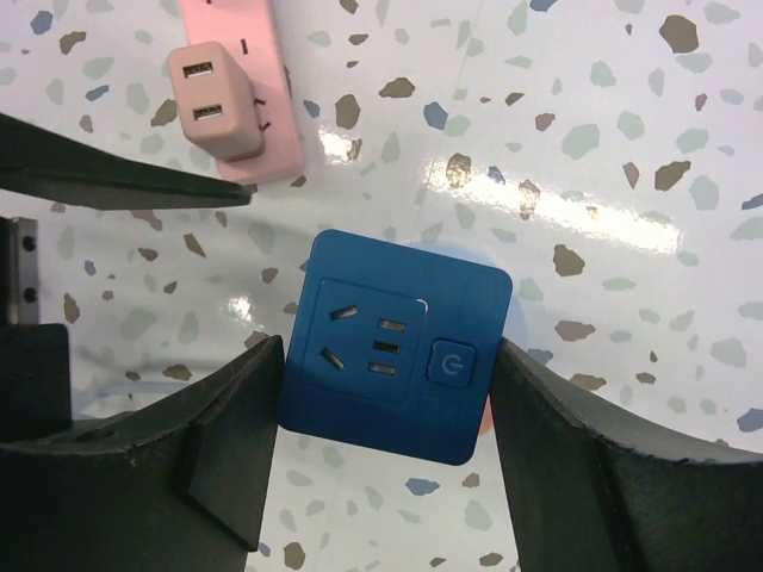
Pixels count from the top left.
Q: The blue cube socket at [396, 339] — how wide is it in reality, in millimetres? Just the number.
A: 57
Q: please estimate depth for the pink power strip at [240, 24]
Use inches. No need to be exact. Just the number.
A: 9
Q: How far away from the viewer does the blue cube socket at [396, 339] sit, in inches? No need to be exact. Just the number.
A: 5
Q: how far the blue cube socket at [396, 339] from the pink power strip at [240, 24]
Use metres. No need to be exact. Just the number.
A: 0.20
